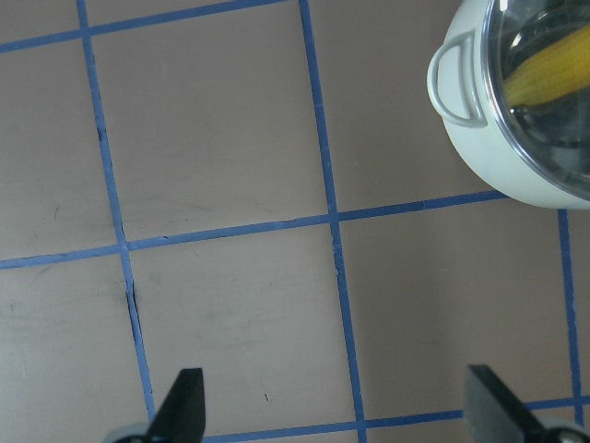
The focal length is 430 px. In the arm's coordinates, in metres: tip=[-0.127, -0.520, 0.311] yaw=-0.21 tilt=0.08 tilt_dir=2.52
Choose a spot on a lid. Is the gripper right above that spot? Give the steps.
Lid: pixel (536, 41)
Where the gripper would land: (328, 254)
Gap right in the image ≈ 0.187 m
Gap up in the image ≈ 0.202 m
Image right, in the arm's axes = (cos(yaw), sin(yaw)) = (cos(-0.21), sin(-0.21)) = (0.978, -0.208)
Image up, in the arm's axes = (-sin(yaw), cos(yaw)) = (0.208, 0.978)
Move = gap right * image right + gap up * image up = 0.187 * (0.978, -0.208) + 0.202 * (0.208, 0.978) = (0.225, 0.159) m
Goal = tip + move = (-0.127, -0.520) + (0.225, 0.159) = (0.098, -0.361) m
Length of the move = sqrt(0.225^2 + 0.159^2) = 0.276 m
Lined up (within 0.02 m)? 0.276 >= 0.02, so no
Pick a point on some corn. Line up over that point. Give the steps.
Corn: pixel (556, 73)
Where the gripper would land: (328, 254)
Gap right in the image ≈ 0.191 m
Gap up in the image ≈ 0.166 m
Image right, in the arm's axes = (cos(yaw), sin(yaw)) = (cos(-0.21), sin(-0.21)) = (0.978, -0.208)
Image up, in the arm's axes = (-sin(yaw), cos(yaw)) = (0.208, 0.978)
Move = gap right * image right + gap up * image up = 0.191 * (0.978, -0.208) + 0.166 * (0.208, 0.978) = (0.221, 0.123) m
Goal = tip + move = (-0.127, -0.520) + (0.221, 0.123) = (0.094, -0.397) m
Length of the move = sqrt(0.221^2 + 0.123^2) = 0.253 m
Lined up to begin with (within 0.02 m)? 0.253 >= 0.02, so no
